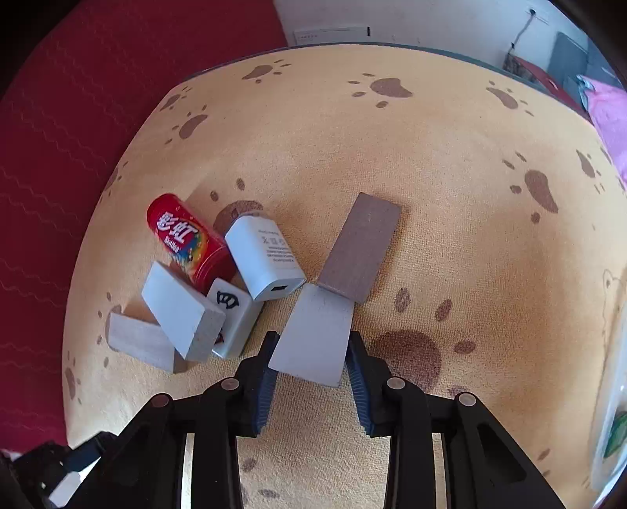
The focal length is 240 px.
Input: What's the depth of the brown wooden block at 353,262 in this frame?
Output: ~12.3 cm.
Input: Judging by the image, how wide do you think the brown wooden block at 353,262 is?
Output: ~2.6 cm.
